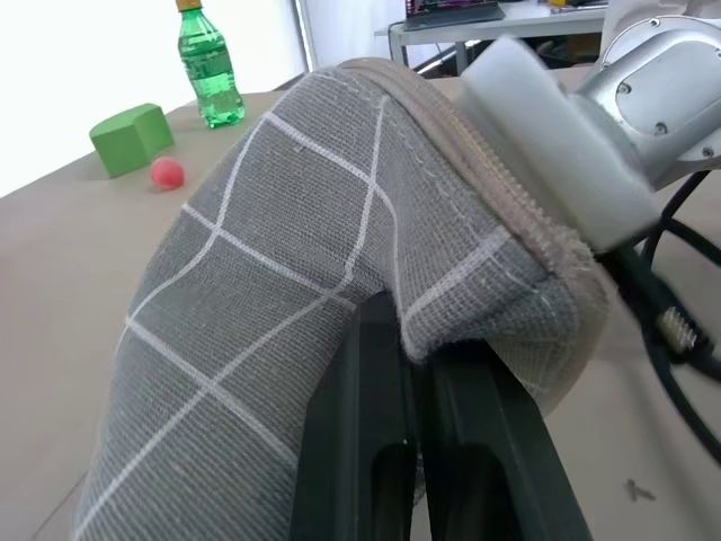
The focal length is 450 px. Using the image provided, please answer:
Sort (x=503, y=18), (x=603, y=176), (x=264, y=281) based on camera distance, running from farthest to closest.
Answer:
(x=503, y=18)
(x=264, y=281)
(x=603, y=176)

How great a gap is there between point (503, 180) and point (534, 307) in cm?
2.0

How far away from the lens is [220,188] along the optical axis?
111 millimetres

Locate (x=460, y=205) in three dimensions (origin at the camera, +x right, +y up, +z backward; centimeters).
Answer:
(1.5, 1.0, -6.7)

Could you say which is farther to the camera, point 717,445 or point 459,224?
point 717,445

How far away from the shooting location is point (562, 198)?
3.29 inches

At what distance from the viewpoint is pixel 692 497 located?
14.1cm

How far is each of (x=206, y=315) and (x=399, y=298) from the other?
0.155 ft

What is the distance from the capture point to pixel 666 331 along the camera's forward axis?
81 mm

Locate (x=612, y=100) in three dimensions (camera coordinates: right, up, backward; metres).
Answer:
(0.082, 0.056, -0.142)

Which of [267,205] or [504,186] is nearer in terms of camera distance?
[504,186]

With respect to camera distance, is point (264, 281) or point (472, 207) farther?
point (264, 281)

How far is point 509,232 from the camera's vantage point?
61mm

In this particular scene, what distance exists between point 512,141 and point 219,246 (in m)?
0.070

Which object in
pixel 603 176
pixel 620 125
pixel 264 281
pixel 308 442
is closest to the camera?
pixel 308 442

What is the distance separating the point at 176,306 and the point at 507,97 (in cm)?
8.5

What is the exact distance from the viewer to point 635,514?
0.139 m

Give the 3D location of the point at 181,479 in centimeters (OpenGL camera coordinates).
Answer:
(-3.1, -3.6, -7.6)

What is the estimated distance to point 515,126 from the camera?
0.087 meters

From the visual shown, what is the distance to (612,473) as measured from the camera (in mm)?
151

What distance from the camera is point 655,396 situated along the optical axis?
171 millimetres

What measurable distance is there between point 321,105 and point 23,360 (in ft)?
0.847
